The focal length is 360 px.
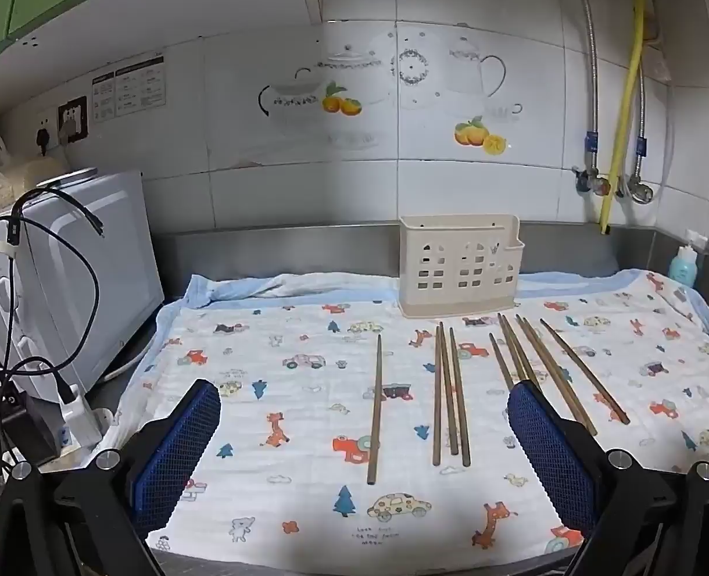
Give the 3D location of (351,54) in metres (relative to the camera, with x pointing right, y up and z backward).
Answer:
(-0.007, 0.383, -0.498)

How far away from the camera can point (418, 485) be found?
10.79 inches

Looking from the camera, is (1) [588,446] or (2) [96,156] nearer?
(1) [588,446]

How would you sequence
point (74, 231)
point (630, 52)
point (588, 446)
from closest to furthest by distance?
point (588, 446), point (74, 231), point (630, 52)

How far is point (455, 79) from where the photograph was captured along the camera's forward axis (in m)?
0.519

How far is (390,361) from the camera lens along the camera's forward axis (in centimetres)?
43.9

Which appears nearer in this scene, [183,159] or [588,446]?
[588,446]

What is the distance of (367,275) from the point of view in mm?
625

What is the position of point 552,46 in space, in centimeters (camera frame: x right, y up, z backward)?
(37.0, 45.3, -48.1)

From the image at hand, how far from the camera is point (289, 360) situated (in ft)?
1.466

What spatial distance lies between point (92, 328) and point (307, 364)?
294 millimetres

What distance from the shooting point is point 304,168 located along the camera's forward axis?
0.580 m

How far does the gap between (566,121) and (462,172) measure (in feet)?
0.821

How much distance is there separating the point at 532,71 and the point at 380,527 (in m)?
0.712

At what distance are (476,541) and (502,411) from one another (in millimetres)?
162

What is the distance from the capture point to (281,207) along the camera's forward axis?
1.989ft

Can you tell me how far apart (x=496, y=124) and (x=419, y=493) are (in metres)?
0.580

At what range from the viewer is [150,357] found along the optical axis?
1.438ft

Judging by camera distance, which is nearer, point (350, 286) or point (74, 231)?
point (74, 231)

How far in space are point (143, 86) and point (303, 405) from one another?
601 millimetres

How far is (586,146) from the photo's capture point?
1.835 feet

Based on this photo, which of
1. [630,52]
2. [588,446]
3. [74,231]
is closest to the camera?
[588,446]

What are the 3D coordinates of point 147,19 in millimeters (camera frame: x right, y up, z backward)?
(-284, 360, -318)
